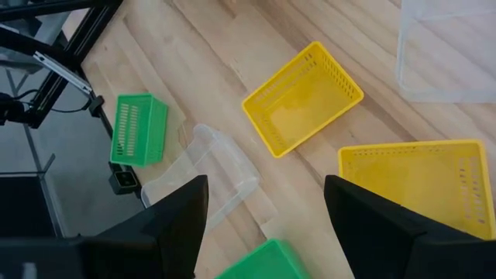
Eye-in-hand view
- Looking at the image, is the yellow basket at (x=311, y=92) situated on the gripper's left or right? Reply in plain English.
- Right.
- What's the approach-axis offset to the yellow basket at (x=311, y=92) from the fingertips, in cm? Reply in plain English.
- Estimated 32.6 cm.
